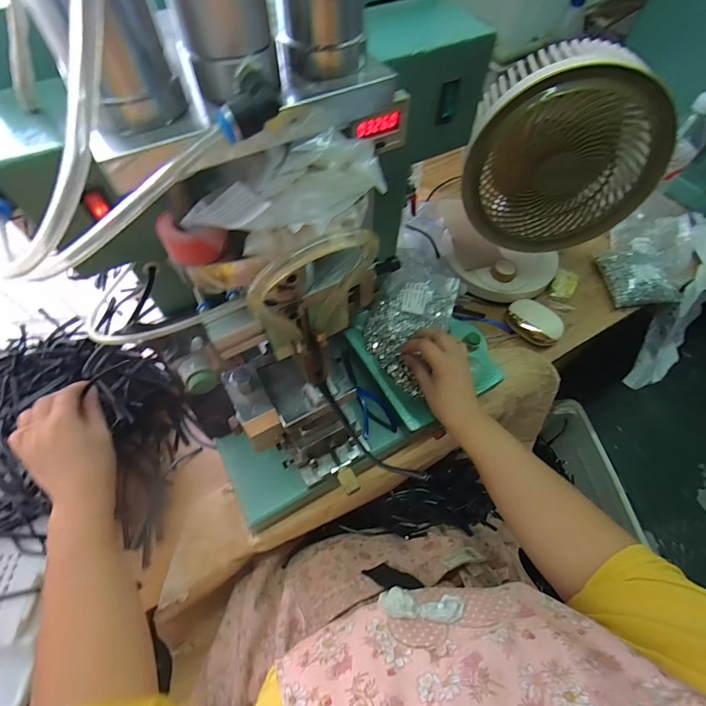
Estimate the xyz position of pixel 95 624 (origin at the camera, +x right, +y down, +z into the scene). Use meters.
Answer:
(-0.219, 0.230, 0.323)

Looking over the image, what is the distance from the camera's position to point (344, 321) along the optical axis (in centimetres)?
31.7

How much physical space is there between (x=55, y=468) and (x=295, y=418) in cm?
22.8

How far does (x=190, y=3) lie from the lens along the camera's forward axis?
0.134 metres

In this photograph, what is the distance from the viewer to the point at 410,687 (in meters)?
0.239

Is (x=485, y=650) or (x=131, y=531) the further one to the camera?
(x=131, y=531)

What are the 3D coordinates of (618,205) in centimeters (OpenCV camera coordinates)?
(33.0, -18.4, 47.3)

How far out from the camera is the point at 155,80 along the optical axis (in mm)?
144

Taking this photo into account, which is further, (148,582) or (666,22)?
(666,22)

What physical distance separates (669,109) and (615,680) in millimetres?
497

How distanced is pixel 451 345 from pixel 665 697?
0.325 m

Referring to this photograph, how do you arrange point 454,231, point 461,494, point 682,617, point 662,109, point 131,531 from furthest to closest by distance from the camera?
1. point 454,231
2. point 461,494
3. point 131,531
4. point 662,109
5. point 682,617

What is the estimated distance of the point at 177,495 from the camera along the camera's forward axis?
0.483 m

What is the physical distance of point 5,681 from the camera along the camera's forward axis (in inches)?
14.70

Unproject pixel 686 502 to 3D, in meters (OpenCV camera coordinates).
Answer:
(1.082, 0.486, 1.237)

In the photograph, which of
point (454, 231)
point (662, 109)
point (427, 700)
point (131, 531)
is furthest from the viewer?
point (454, 231)

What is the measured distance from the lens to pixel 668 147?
1.358ft

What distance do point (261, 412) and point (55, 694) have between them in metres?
0.256

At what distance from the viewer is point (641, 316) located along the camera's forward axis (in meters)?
0.816

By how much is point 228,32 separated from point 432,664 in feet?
1.176

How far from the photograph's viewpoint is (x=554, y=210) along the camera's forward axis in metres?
0.507

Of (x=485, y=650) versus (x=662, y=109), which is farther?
(x=662, y=109)

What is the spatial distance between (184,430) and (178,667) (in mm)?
311
